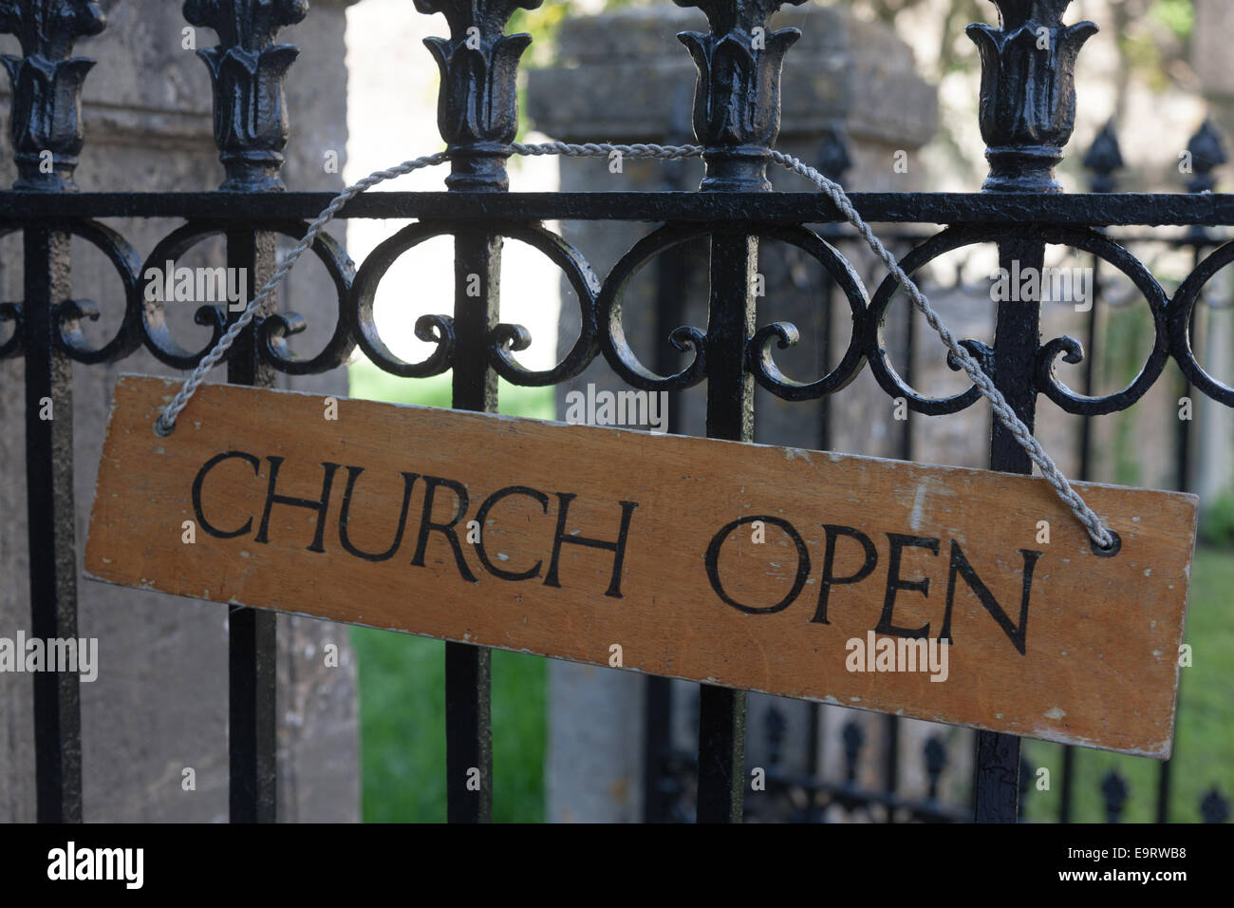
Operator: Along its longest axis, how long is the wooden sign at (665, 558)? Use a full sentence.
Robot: The estimated length of the wooden sign at (665, 558) is 59.0 cm.
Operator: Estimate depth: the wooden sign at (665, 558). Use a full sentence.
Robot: Along the camera's viewing axis, the wooden sign at (665, 558) is 95.2 cm out.
